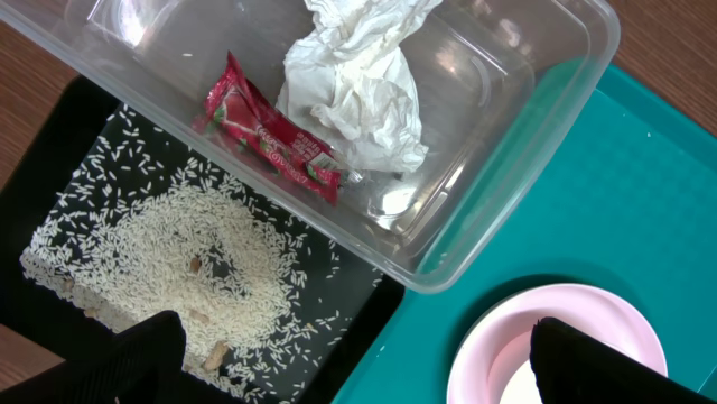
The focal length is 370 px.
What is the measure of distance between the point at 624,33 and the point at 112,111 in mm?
415

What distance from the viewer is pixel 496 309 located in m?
0.30

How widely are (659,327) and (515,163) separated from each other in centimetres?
24.2

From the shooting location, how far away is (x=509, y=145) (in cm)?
27.6

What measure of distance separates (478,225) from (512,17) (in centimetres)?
14.9

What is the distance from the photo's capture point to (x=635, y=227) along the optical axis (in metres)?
0.31

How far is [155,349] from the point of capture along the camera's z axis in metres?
0.08

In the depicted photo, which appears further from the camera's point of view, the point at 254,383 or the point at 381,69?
the point at 254,383

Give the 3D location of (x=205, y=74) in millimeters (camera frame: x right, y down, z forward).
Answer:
(-118, -97, 275)

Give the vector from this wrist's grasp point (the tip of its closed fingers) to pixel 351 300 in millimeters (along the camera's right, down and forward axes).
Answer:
(-7, 47, 207)

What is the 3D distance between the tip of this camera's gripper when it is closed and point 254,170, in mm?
143

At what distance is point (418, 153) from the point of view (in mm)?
257

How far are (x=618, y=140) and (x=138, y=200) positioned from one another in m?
0.40

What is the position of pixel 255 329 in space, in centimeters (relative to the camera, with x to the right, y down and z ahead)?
(-8.5, 10.3, 29.7)

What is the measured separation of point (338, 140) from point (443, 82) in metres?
0.10

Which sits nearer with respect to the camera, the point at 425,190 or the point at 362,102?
the point at 362,102

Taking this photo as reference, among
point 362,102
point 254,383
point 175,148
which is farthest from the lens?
point 254,383

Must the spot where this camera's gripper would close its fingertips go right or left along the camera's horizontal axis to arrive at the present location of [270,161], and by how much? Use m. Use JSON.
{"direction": "left", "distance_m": 0.057}

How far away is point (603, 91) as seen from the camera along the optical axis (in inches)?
11.85

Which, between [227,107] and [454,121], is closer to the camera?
[227,107]

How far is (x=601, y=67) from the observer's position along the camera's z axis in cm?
19.2

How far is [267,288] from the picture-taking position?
0.965 ft

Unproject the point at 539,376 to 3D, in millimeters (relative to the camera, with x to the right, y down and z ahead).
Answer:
(46, 44, 92)

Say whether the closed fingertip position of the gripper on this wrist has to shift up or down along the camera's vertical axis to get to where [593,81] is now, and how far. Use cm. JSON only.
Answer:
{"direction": "up", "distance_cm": 9.8}

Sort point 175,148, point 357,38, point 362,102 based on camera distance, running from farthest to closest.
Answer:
1. point 175,148
2. point 362,102
3. point 357,38

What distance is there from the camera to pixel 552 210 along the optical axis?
305mm

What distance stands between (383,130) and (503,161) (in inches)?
3.76
